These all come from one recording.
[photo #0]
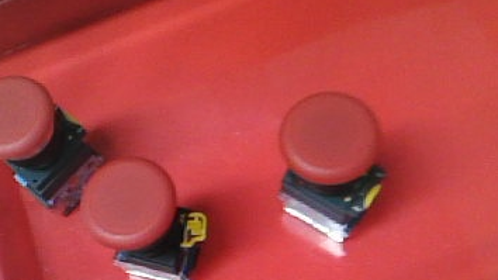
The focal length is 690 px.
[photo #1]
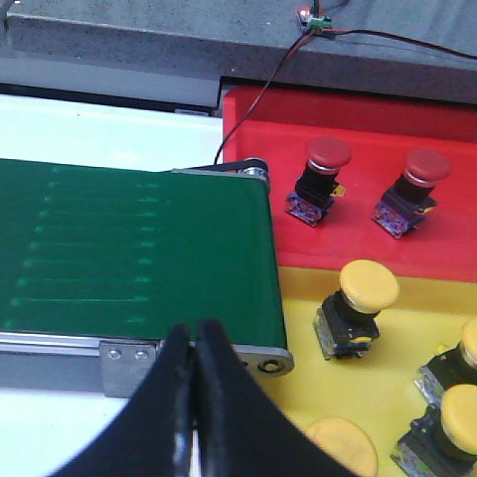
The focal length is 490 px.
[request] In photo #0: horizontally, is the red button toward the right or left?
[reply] Right.
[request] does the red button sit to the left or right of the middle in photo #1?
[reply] Right.
